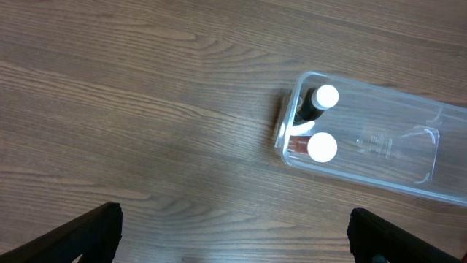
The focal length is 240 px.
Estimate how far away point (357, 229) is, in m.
0.089
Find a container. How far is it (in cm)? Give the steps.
Location: (398, 131)
Endpoints: (367, 184), (389, 89)
Size in pixels = √((389 - 367)² + (184 - 89)²) = 98 px
Physical size ≈ 17.7 cm
Distance from the camera = focal length × physical size / size in pixels = 240 × 17.7 / 98 = 43.3 cm
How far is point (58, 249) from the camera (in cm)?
6.3
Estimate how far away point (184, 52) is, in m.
0.409
